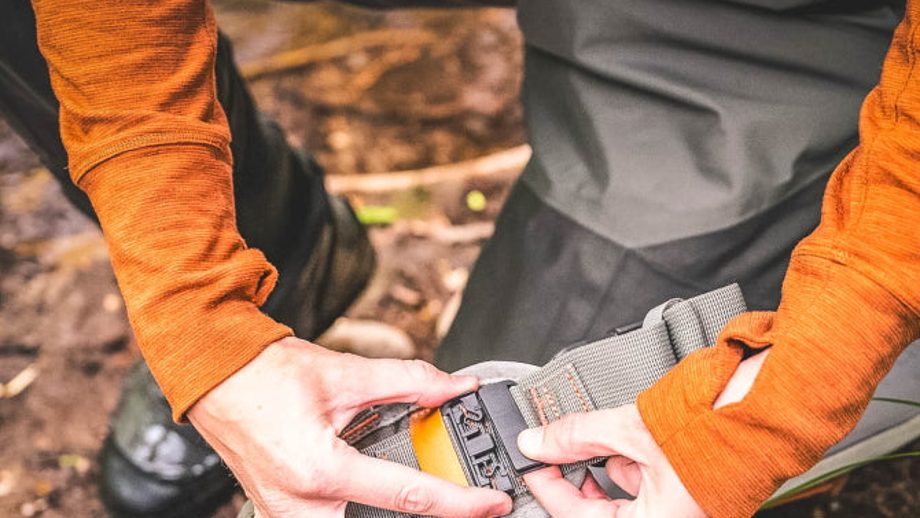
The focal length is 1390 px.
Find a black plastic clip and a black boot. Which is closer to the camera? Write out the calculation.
Black plastic clip: at (488, 434), depth ≈ 74.5 cm
Black boot: at (175, 452), depth ≈ 102.7 cm
Depths: 74.5 < 102.7
Answer: black plastic clip
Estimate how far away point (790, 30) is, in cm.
81.9
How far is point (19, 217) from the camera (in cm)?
130.3
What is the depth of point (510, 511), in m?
0.74
